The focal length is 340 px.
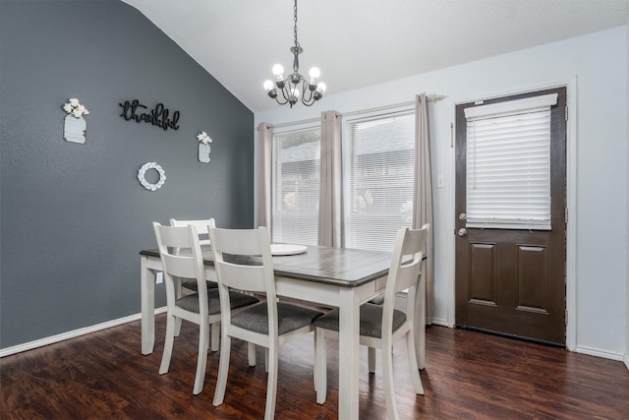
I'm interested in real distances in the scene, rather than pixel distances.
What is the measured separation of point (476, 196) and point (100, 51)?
3.62 meters

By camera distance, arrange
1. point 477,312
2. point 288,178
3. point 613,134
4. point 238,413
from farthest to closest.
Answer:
point 288,178 → point 477,312 → point 613,134 → point 238,413

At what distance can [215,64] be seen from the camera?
3854mm

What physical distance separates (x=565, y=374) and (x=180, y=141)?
12.9 ft

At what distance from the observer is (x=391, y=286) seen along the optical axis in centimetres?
165

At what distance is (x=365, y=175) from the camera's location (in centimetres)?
369

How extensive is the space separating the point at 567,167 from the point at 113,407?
3.46 meters

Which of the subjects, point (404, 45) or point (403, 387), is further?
point (404, 45)

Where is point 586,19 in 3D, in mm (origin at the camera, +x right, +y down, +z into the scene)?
(1975, -1385, 2438)

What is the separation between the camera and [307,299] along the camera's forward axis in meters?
1.64

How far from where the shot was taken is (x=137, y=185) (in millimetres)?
3326

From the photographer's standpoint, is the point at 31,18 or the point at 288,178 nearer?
the point at 31,18

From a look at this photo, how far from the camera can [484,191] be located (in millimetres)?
2957

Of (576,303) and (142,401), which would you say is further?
(576,303)

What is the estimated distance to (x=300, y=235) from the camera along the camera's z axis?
4203mm

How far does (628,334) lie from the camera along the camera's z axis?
7.71ft

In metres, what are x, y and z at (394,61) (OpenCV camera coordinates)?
(0.77, -1.42, 3.21)

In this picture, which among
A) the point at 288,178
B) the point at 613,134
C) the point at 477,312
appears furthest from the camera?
the point at 288,178

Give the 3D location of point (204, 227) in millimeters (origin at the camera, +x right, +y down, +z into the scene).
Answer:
(-992, 160, 3037)

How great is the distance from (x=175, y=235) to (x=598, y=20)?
3320 mm

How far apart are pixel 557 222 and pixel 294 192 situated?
8.92 ft

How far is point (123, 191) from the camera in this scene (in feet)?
10.5

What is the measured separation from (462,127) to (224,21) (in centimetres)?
246
